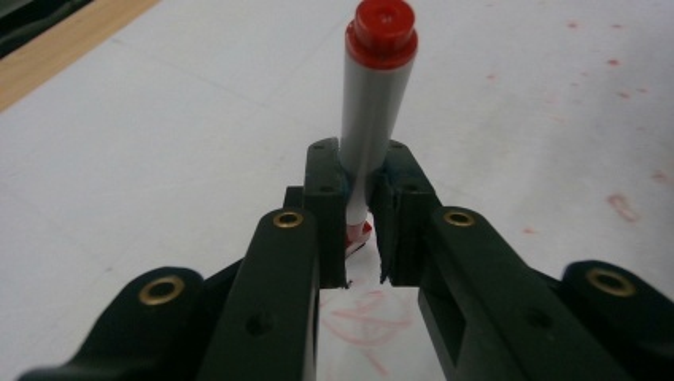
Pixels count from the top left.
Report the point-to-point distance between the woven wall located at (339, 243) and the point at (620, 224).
I can't find the woven wall in this picture.
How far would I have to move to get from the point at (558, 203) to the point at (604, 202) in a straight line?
2.1cm
